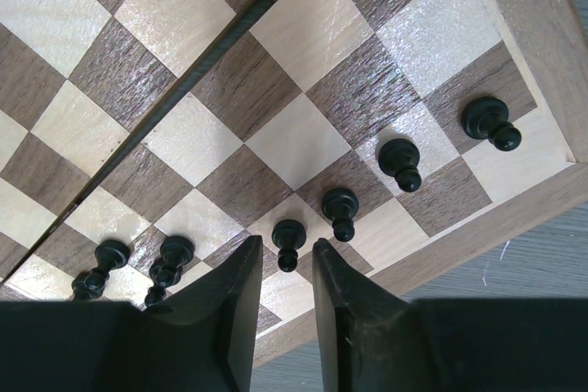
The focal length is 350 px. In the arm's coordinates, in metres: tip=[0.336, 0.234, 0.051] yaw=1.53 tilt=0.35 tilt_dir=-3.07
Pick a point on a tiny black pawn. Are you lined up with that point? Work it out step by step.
Tiny black pawn: at (340, 202)
Going straight down, the gripper lands at: (284, 243)
Gap right in the picture ~ 0.023 m
Gap up in the picture ~ 0.016 m
Picture right, in the arm's axes = (cos(yaw), sin(yaw)) = (cos(1.53), sin(1.53)) = (0.041, 0.999)
Picture up, in the arm's axes = (-sin(yaw), cos(yaw)) = (-0.999, 0.041)
Move = gap right * picture right + gap up * picture up = 0.023 * (0.041, 0.999) + 0.016 * (-0.999, 0.041) = (-0.015, 0.024) m
New position = tip + move = (0.336, 0.234) + (-0.015, 0.024) = (0.321, 0.258) m
Distance to move = sqrt((-0.015)**2 + 0.024**2) = 0.028 m
Lined up (within 0.02 m)? 0.028 >= 0.02, so no
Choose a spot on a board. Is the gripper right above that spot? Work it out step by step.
Board: at (350, 73)
Going straight down, the gripper lands at: (284, 243)
Gap right in the picture ~ 0.023 m
Gap up in the picture ~ 0.067 m
Picture right, in the arm's axes = (cos(yaw), sin(yaw)) = (cos(1.53), sin(1.53)) = (0.041, 0.999)
Picture up, in the arm's axes = (-sin(yaw), cos(yaw)) = (-0.999, 0.041)
Move = gap right * picture right + gap up * picture up = 0.023 * (0.041, 0.999) + 0.067 * (-0.999, 0.041) = (-0.066, 0.026) m
New position = tip + move = (0.336, 0.234) + (-0.066, 0.026) = (0.270, 0.260) m
Distance to move = sqrt((-0.066)**2 + 0.026**2) = 0.071 m
Lined up (within 0.02 m)? 0.071 >= 0.02, so no
